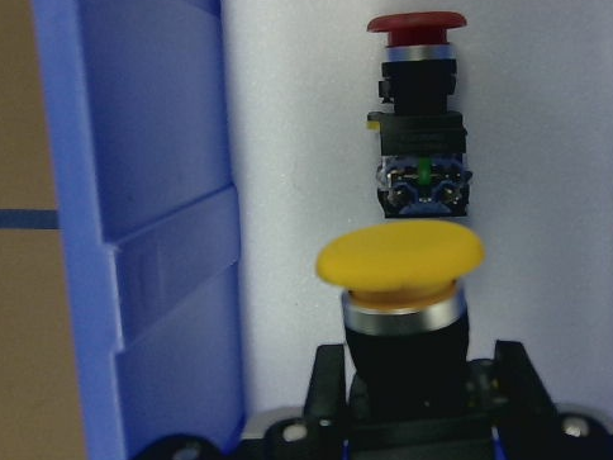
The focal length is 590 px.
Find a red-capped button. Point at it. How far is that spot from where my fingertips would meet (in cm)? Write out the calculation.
Where the fingertips would meet: pixel (427, 376), depth ≈ 16.0 cm
Red-capped button: pixel (422, 27), depth ≈ 21.4 cm
Forward = object depth − fingertip depth = 21.4 − 16.0 = 5.4 cm
Right of the fingertips ≈ 0.2 cm
Down from the fingertips ≈ -10.8 cm
Straight-line distance = √(forward² + right² + down²) = √(5.4² + 0.2² + (-10.8)²) = 12.1 cm
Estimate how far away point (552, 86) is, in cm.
24.6
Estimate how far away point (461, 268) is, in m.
0.14
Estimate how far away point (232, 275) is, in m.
0.25
